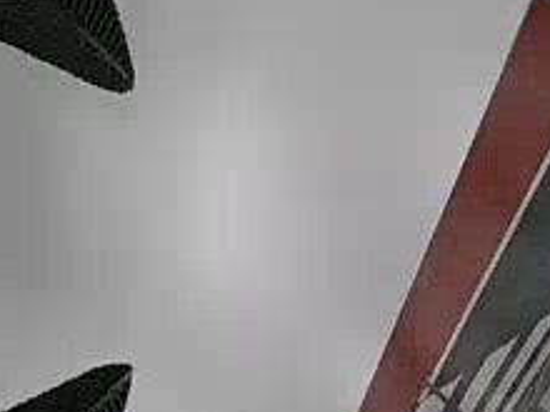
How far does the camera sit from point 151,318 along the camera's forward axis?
324 mm

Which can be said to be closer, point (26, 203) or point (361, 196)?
point (26, 203)

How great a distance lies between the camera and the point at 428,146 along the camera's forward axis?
1.334ft

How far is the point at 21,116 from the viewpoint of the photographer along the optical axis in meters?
0.219

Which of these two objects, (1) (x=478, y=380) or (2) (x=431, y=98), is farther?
(1) (x=478, y=380)

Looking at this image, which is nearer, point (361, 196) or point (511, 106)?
point (361, 196)

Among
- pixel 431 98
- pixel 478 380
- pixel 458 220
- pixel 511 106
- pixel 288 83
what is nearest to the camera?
pixel 288 83

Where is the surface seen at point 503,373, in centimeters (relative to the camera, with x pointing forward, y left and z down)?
(484.1, -217.2, 159.3)

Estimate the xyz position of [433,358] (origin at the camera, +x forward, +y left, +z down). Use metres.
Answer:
(3.376, -1.032, 0.991)

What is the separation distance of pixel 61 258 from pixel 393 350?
2.812 meters

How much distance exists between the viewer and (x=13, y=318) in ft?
0.878

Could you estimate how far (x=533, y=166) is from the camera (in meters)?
2.692

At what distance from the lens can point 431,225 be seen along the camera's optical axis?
483mm

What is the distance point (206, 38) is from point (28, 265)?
12.9 cm

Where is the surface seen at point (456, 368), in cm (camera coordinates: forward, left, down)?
(378.3, -132.8, 119.1)

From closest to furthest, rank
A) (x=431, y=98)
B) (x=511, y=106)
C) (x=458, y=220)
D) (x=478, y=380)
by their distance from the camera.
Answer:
(x=431, y=98)
(x=511, y=106)
(x=458, y=220)
(x=478, y=380)

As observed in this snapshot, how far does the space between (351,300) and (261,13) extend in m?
0.280

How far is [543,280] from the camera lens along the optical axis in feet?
13.293

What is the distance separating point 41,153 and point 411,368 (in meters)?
3.270

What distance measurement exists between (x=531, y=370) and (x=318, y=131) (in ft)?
20.737

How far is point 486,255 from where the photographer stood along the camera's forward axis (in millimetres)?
2953

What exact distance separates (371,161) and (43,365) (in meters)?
0.232

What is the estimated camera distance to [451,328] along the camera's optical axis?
3.260 metres
